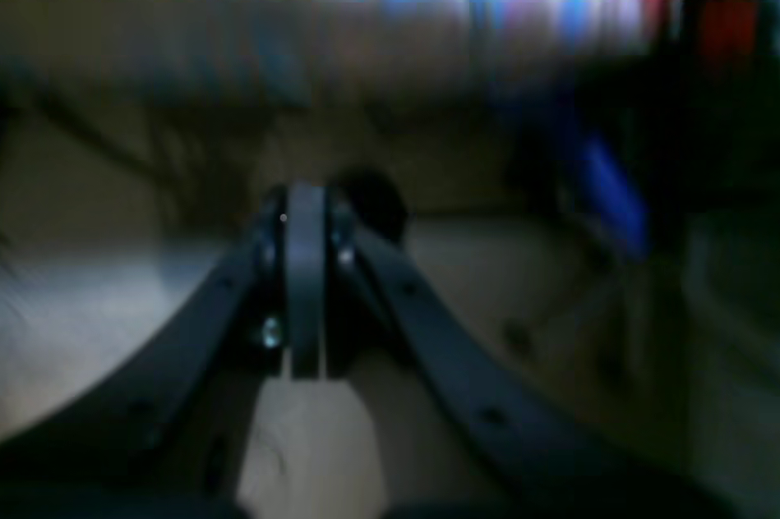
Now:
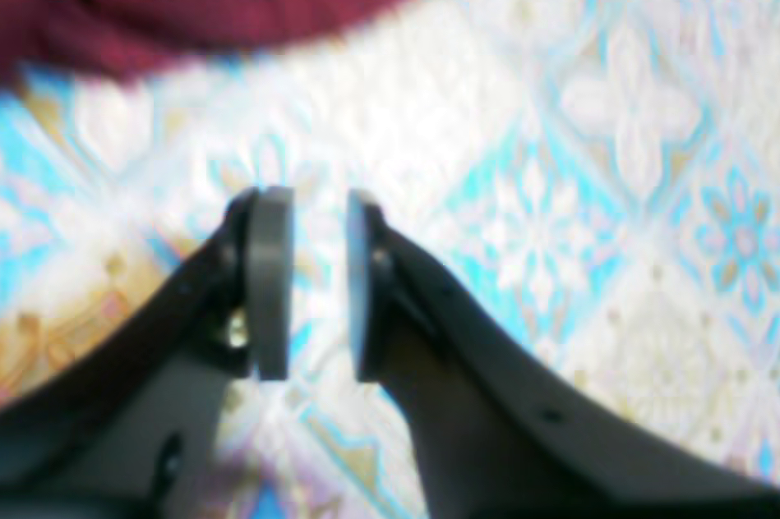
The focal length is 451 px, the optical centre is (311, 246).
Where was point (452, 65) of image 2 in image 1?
out of view
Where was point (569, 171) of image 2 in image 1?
out of view
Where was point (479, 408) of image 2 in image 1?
on the gripper
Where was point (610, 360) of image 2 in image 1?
out of view
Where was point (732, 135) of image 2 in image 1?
out of view
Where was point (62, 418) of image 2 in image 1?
on the gripper
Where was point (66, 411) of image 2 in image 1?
on the gripper
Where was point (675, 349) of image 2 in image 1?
out of view
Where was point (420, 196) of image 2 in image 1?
out of view
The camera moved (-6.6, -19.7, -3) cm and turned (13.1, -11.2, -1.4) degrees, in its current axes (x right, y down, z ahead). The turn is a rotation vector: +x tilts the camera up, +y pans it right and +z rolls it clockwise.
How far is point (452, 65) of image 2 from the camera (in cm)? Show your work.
Match in image 1: out of view, so can't triangulate
Depth by eye ≈ 20.2 cm
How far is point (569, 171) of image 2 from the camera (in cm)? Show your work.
Match in image 1: out of view, so can't triangulate
Depth by eye ≈ 20.9 cm
